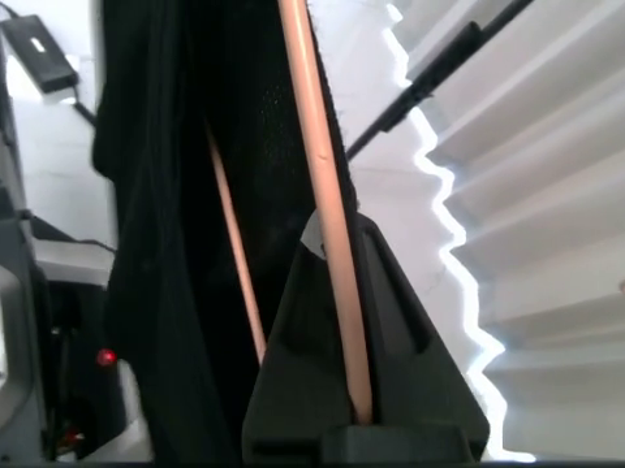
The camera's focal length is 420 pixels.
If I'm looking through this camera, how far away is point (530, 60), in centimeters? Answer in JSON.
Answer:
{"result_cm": 125}
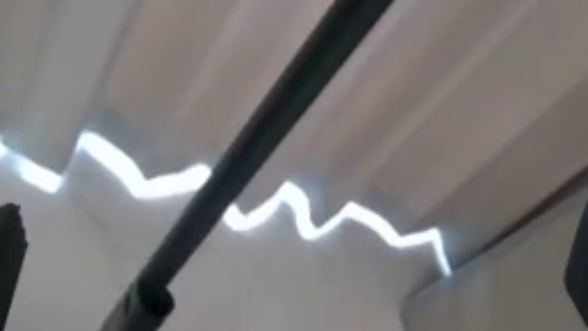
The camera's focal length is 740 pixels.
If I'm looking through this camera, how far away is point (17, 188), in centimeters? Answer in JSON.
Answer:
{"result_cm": 132}
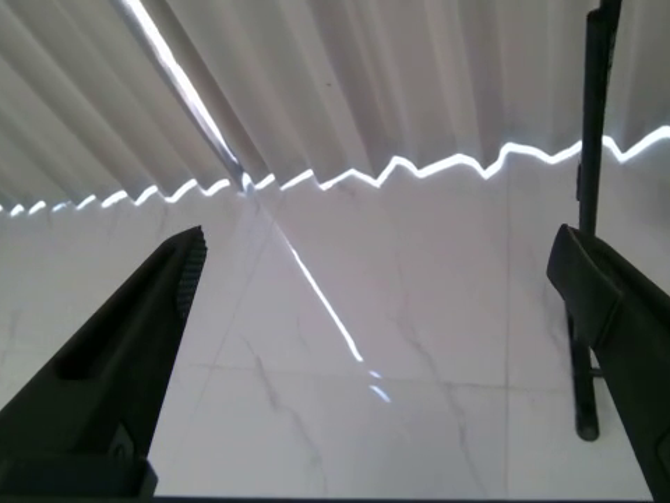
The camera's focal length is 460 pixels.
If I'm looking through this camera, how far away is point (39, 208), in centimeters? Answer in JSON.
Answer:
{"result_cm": 203}
